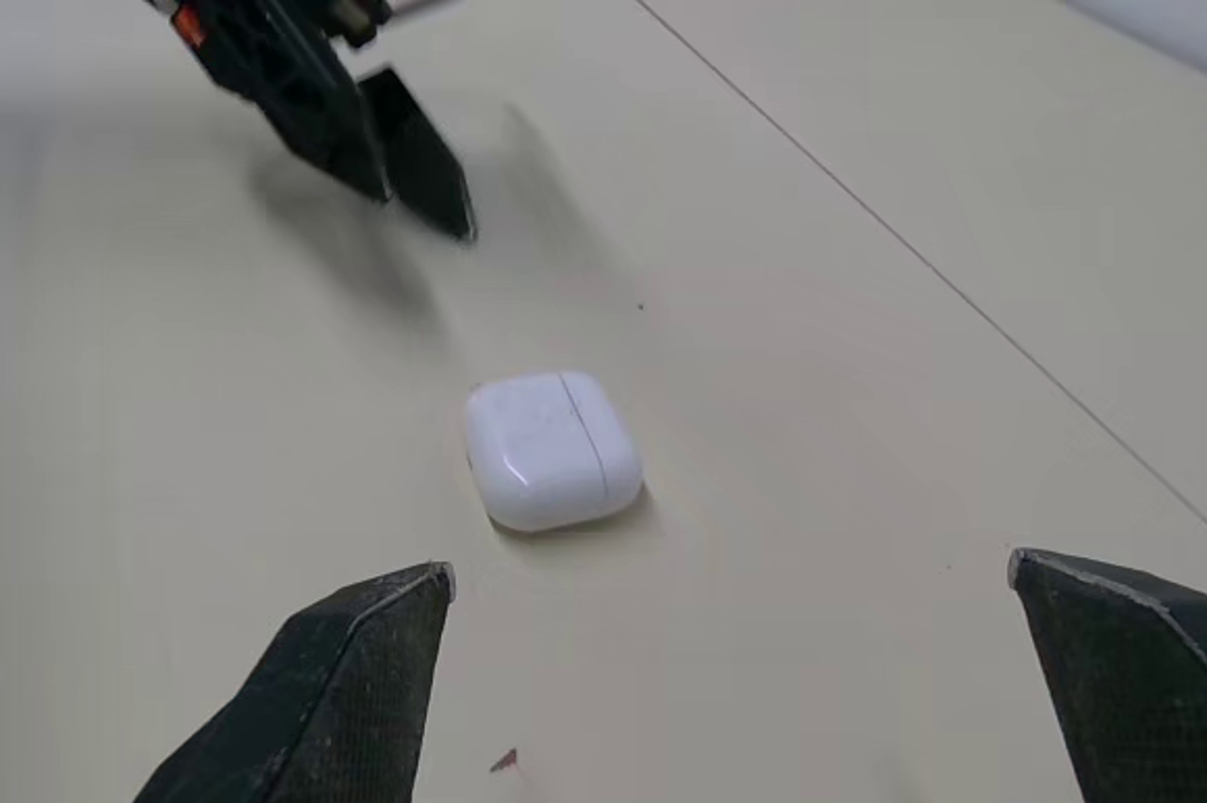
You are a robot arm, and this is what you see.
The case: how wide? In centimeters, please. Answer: 4.5 cm
